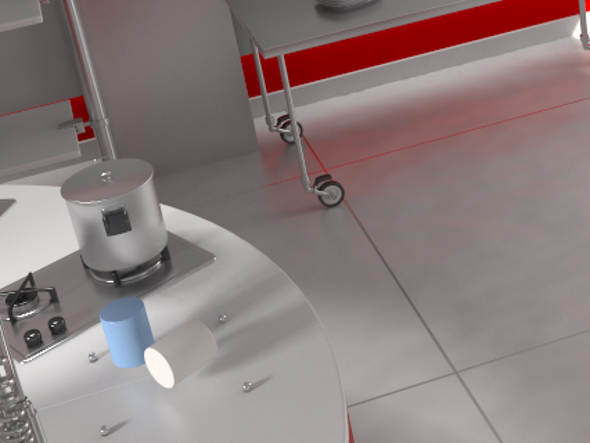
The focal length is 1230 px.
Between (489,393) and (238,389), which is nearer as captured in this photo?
(238,389)

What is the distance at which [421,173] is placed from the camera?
4.68m

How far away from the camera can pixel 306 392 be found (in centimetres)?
212

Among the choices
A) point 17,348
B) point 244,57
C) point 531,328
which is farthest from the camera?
point 244,57

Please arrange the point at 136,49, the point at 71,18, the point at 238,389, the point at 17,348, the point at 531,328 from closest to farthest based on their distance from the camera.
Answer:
the point at 238,389
the point at 17,348
the point at 531,328
the point at 71,18
the point at 136,49

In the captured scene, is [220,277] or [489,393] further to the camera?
[489,393]

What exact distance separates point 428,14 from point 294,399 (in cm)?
246

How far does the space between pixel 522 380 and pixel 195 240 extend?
1235 millimetres

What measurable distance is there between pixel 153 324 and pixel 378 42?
129 inches

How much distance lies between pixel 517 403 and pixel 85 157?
8.52ft

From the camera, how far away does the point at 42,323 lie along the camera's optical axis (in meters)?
2.47

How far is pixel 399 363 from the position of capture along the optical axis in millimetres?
3645

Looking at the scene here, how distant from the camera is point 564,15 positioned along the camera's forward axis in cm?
560

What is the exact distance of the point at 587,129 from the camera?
15.6 feet

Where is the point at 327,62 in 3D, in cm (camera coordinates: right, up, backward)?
(14, 70, -543)

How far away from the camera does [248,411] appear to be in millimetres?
2102

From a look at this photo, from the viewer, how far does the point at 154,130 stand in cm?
499

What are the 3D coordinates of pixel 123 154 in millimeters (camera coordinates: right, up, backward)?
(-684, 272, -5001)

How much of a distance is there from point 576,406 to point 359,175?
1.69 metres

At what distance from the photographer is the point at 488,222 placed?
14.0ft

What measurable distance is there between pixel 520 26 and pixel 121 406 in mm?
3841

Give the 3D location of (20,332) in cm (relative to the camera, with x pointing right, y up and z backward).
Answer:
(-53, -21, -246)

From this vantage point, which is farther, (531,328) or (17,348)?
(531,328)
